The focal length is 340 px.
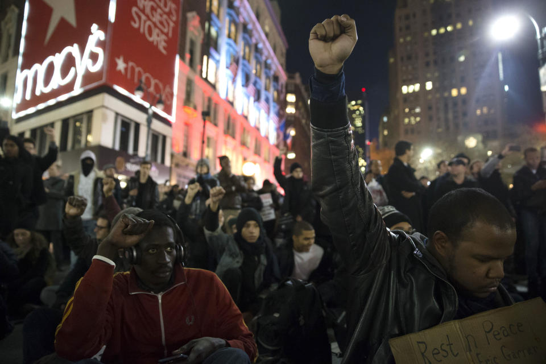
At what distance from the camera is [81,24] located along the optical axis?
17.2 metres

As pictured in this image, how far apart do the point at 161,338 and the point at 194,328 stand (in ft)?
0.68

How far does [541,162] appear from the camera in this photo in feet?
19.3

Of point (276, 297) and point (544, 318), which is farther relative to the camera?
point (276, 297)

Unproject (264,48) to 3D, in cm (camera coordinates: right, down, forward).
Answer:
(-113, -1716, 4372)

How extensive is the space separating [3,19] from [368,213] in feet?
93.9

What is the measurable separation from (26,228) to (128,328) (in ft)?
14.1

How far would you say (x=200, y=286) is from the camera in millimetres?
2262

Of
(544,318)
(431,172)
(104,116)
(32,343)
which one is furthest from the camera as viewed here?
(431,172)

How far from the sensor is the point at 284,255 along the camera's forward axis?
468cm

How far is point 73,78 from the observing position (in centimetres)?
1758

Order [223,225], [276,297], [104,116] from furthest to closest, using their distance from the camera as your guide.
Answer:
[104,116] → [223,225] → [276,297]

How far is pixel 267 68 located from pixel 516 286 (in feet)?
138

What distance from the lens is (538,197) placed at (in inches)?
205

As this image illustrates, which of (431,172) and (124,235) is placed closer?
(124,235)

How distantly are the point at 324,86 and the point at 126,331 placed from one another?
1820 millimetres

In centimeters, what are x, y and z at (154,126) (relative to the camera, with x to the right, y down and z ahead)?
(-726, -339, 2080)

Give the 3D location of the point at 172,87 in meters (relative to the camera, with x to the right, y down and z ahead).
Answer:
(-6.31, -5.95, 21.34)

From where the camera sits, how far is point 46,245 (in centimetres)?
515

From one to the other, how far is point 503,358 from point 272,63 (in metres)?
49.2

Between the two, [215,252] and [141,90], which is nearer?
[215,252]

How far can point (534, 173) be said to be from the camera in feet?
18.8

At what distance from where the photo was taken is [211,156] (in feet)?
96.9
